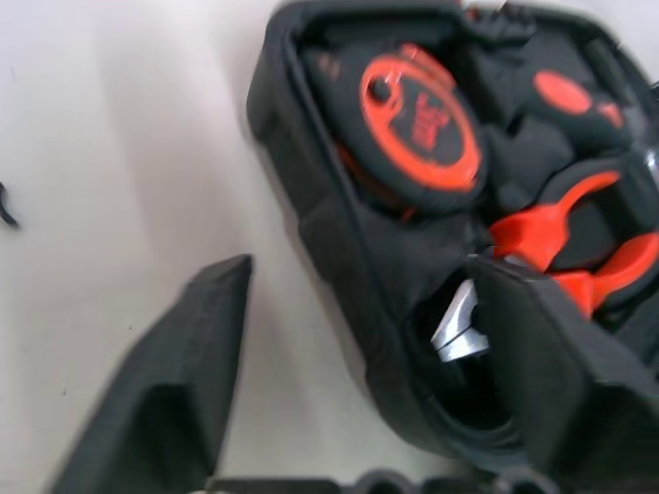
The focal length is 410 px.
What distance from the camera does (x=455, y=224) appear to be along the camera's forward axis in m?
0.123

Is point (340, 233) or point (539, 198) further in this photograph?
point (539, 198)

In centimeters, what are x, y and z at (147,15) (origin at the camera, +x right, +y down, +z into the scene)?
(-5.8, -7.4, 12.8)

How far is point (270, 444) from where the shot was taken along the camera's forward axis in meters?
0.098

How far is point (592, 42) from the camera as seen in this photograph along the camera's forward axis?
195 millimetres

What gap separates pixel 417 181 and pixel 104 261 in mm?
84

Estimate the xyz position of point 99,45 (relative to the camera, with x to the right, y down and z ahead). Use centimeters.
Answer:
(-6.8, -6.0, 11.8)

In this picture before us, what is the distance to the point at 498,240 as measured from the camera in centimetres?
13.4

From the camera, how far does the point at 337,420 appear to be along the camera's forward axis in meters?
0.110

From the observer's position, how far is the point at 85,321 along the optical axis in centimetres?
9.4

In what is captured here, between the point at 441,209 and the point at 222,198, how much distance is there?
0.207 feet

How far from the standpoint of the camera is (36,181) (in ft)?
0.327

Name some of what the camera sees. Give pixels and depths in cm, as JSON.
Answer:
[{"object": "round orange-and-black tape measure", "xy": [417, 122], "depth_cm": 12.1}]

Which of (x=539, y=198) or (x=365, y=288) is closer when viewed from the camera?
(x=365, y=288)

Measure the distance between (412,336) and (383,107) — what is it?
6.5cm

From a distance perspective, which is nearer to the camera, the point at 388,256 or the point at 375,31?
the point at 388,256

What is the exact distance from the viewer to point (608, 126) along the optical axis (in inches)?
6.17

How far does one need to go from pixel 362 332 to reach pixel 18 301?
3.22 inches
